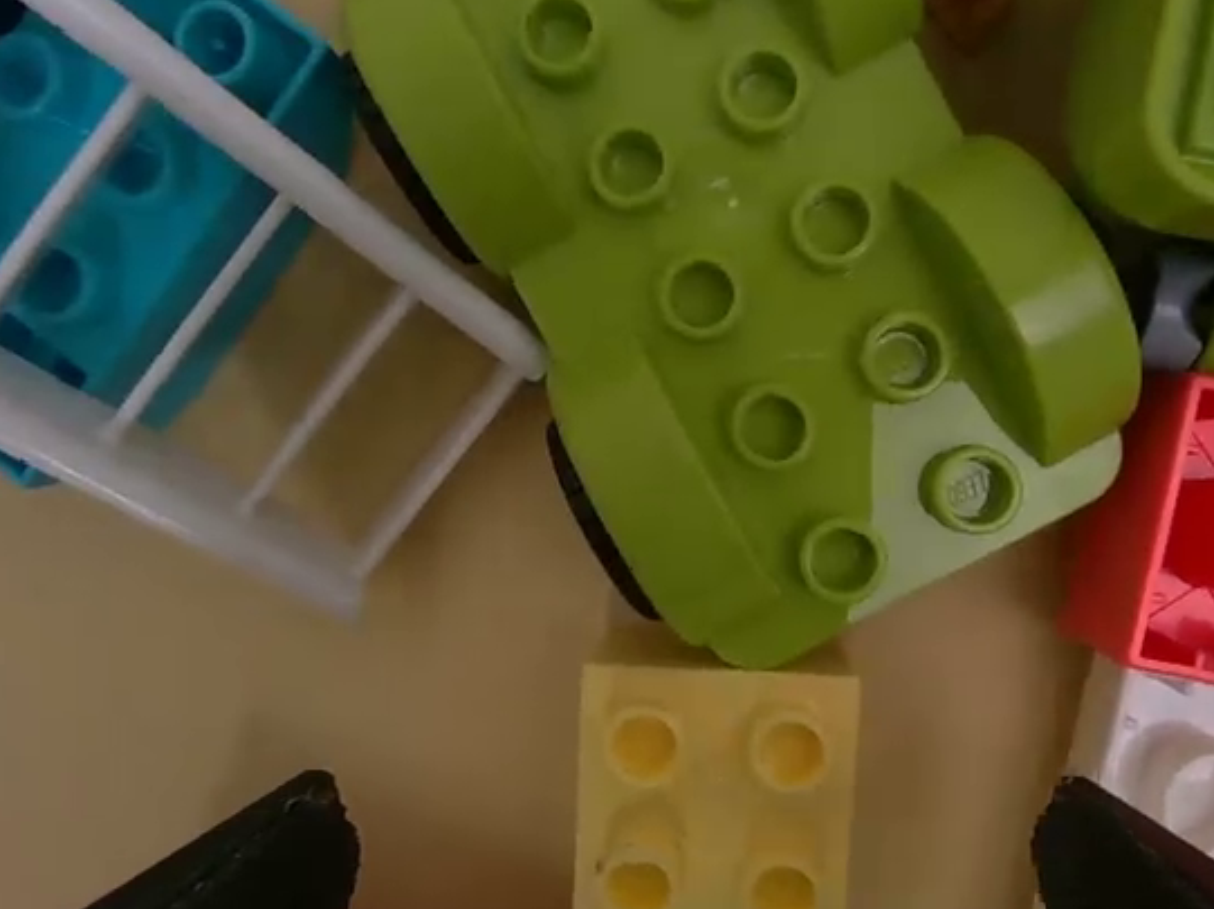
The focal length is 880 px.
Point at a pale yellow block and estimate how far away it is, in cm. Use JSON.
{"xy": [714, 829], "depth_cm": 10.3}
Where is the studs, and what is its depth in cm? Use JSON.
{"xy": [786, 750], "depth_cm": 10.3}
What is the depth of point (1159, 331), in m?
0.103
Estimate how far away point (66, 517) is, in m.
0.127
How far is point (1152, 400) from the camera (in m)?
0.105
